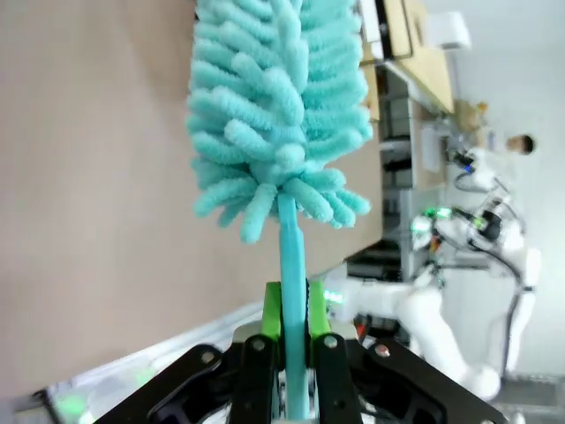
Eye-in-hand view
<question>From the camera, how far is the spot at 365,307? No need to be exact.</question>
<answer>around 1.0 m</answer>
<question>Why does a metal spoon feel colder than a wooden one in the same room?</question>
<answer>Metal conducts heat away from your hand faster than wood does, so it feels colder even at the same temperature.</answer>
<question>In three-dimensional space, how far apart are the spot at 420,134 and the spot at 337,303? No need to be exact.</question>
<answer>around 1.4 m</answer>
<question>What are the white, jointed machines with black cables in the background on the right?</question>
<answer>Robot arms</answer>
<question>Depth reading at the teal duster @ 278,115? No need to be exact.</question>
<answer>around 0.1 m</answer>
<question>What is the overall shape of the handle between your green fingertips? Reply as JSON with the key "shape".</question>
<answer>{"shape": "long and thin"}</answer>
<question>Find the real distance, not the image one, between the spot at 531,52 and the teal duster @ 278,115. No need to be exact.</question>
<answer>around 3.8 m</answer>
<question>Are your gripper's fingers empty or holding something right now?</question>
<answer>Holding something</answer>
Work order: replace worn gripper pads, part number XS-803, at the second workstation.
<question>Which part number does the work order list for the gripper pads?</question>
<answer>XS-803</answer>
